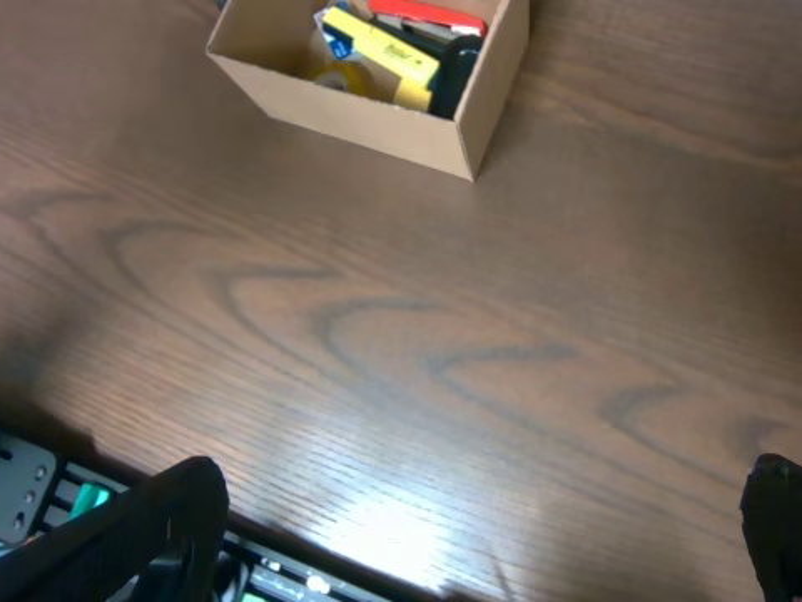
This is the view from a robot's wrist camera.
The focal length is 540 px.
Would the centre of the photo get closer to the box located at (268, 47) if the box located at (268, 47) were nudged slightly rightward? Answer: yes
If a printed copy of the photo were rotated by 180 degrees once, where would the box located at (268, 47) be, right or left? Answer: right
